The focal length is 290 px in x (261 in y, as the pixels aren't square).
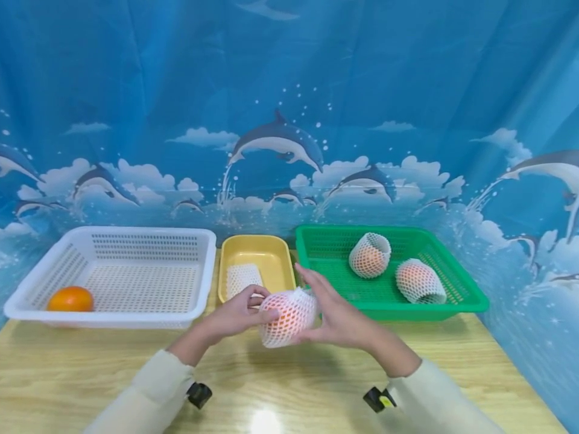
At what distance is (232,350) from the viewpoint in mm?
547

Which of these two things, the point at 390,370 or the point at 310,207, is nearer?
the point at 390,370

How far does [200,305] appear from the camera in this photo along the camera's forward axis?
519 mm

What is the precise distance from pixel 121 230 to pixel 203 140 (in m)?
0.333

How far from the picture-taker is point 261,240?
2.392ft

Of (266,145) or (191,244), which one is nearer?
(266,145)

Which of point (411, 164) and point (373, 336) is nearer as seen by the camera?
point (373, 336)

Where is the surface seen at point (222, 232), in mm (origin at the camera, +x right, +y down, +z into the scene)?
(-176, 46, 738)

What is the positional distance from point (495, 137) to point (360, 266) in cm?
39.6

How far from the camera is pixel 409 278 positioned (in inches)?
26.86

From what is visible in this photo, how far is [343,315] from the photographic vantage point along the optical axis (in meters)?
0.419

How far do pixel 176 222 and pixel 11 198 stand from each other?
34.0cm

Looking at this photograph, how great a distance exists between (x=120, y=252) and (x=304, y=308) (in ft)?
1.667

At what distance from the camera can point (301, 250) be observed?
0.661 meters

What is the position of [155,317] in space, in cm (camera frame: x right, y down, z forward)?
(-28.4, 23.6, 57.6)

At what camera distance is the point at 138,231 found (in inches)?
25.85

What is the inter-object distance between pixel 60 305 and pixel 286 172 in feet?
1.757

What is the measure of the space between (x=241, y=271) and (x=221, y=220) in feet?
0.480

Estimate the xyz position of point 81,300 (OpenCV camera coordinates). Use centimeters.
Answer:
(-41.8, 18.7, 52.8)

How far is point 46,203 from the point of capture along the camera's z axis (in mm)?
571

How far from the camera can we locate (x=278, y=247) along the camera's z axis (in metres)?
0.738
